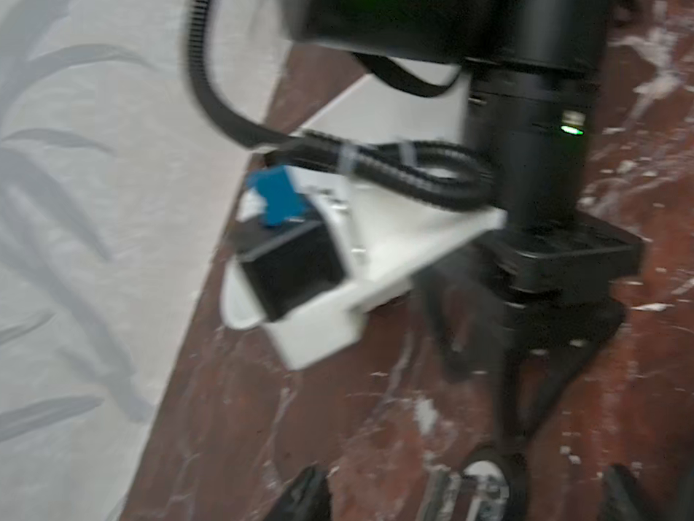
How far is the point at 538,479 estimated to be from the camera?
0.23 meters

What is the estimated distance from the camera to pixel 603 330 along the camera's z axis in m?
0.19

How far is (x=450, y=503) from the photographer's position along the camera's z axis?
226 millimetres

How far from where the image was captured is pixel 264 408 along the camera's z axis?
43.7cm

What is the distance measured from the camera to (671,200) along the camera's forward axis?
224 mm

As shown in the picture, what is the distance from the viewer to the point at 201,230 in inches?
26.95

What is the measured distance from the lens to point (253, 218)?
18.2cm

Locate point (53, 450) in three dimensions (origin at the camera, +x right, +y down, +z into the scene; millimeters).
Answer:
(-265, 164, 565)

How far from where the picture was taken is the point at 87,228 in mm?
612

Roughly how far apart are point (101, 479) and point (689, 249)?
581mm

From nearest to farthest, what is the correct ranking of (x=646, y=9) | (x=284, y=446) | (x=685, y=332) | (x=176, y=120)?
(x=685, y=332), (x=646, y=9), (x=284, y=446), (x=176, y=120)

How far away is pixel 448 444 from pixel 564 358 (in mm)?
102

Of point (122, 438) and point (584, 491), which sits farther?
point (122, 438)

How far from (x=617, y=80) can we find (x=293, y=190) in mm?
232

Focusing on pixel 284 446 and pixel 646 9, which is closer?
pixel 646 9

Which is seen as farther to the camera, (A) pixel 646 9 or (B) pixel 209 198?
(B) pixel 209 198

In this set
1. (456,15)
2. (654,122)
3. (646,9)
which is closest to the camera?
(456,15)

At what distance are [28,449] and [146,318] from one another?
144 mm

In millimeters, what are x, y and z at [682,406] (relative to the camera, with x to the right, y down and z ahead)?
(145, 60, 191)

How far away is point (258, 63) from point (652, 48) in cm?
62.3

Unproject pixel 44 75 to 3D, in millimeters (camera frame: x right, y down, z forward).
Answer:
(-316, -192, 612)

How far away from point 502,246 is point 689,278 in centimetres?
11.3

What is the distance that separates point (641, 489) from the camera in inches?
3.04
